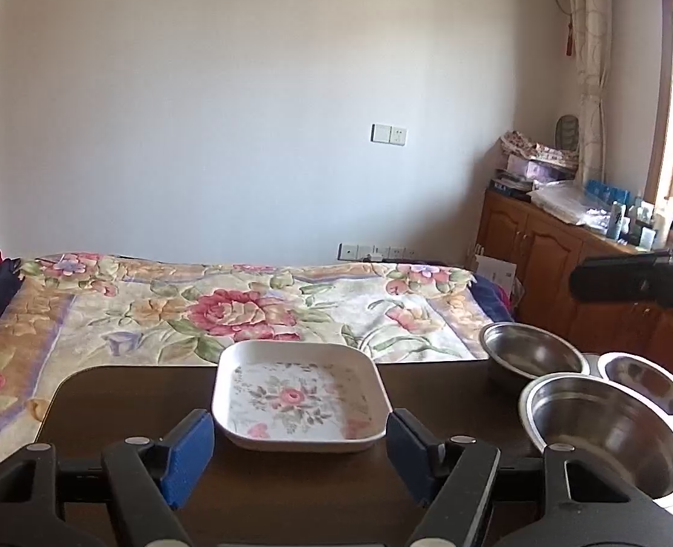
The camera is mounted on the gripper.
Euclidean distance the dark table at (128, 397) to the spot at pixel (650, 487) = 0.47 metres
